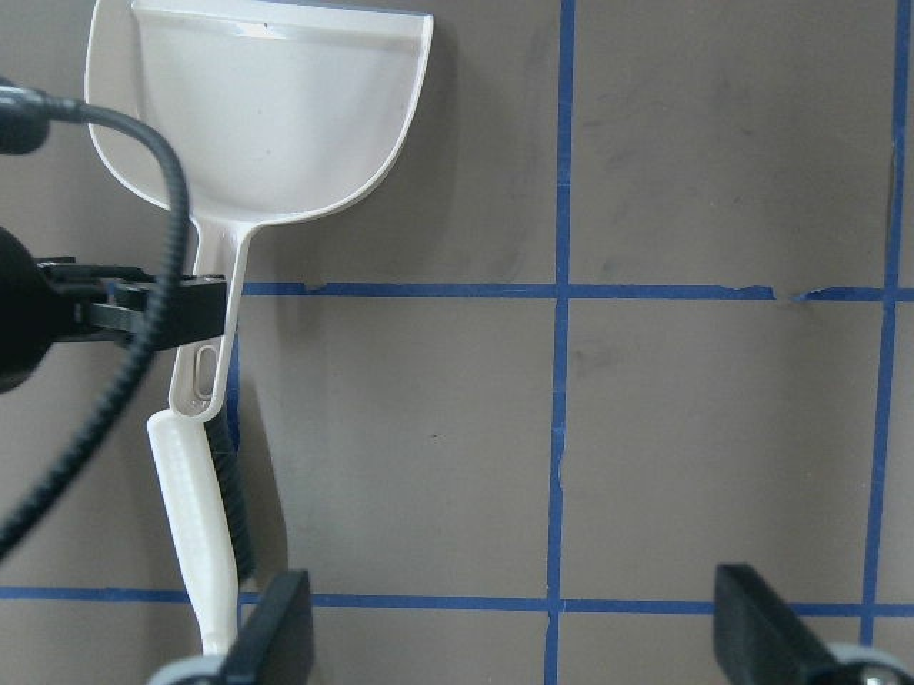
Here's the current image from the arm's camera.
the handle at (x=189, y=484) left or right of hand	Left.
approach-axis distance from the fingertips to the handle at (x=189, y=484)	28 centimetres.
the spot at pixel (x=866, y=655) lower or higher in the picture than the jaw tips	Lower.
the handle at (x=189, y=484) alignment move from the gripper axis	Left: 20 centimetres and down: 7 centimetres.
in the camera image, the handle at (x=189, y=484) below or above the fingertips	Above.
